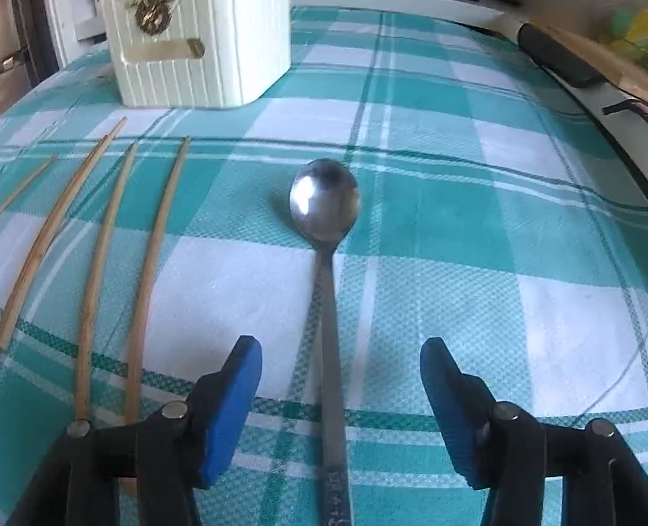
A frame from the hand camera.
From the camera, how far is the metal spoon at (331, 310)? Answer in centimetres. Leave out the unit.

14.8

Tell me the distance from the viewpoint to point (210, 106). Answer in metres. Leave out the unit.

0.269

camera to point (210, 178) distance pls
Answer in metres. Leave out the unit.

0.208

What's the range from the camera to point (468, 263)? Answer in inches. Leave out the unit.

6.5

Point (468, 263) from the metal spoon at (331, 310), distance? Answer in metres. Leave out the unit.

0.074

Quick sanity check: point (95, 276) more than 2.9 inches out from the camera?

yep

